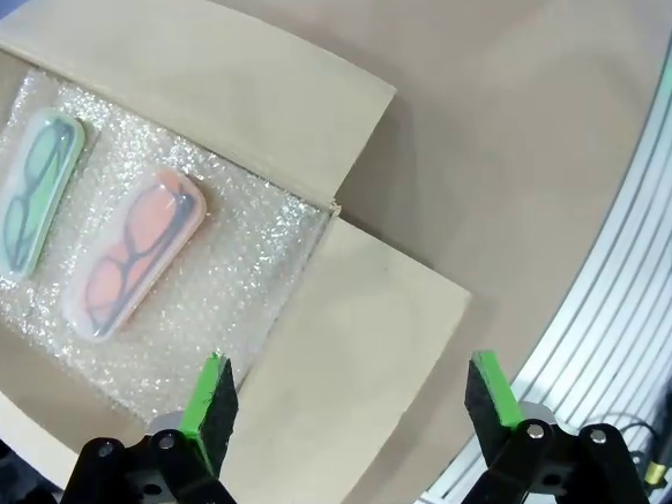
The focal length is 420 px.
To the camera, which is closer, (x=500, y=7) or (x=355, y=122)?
(x=355, y=122)

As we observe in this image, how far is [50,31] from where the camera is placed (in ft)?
0.844

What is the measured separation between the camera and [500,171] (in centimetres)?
32.3

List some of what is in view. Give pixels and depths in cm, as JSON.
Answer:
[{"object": "pink case", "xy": [135, 250], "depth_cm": 33.4}, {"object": "mint-green case", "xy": [35, 192], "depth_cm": 32.0}]

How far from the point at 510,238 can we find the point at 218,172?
0.245m

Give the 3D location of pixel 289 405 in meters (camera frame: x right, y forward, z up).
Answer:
(-0.030, 0.257, -0.099)

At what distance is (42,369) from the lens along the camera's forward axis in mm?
317

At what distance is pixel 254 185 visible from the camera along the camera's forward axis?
326 mm

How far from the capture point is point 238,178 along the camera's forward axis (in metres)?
0.326

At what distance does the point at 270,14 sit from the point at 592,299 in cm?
49.0

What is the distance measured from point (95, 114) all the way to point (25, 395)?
25.4 cm

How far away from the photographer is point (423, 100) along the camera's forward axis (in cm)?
31.7

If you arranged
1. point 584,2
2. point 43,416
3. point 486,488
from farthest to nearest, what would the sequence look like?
point 584,2
point 43,416
point 486,488

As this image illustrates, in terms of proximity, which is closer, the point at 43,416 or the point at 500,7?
the point at 43,416

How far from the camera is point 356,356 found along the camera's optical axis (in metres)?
0.258

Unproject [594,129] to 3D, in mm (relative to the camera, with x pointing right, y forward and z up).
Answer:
(233, 317, 110)

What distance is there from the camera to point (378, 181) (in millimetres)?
325

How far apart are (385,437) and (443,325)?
0.089 meters
